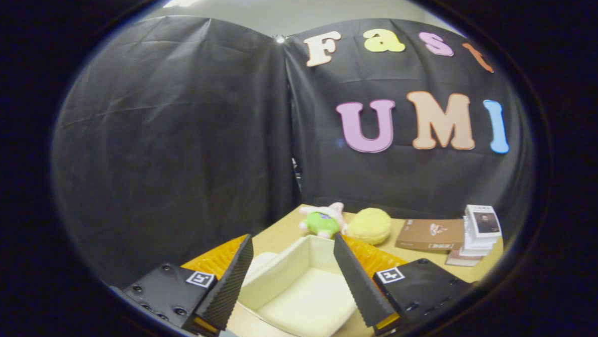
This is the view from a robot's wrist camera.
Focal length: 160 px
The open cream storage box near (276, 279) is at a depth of 0.290 m.
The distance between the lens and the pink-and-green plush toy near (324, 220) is 0.550 m.
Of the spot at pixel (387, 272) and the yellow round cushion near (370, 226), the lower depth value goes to the spot at pixel (387, 272).
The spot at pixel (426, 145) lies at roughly 0.615 m from the camera.
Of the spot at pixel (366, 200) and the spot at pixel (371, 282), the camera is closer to the spot at pixel (371, 282).
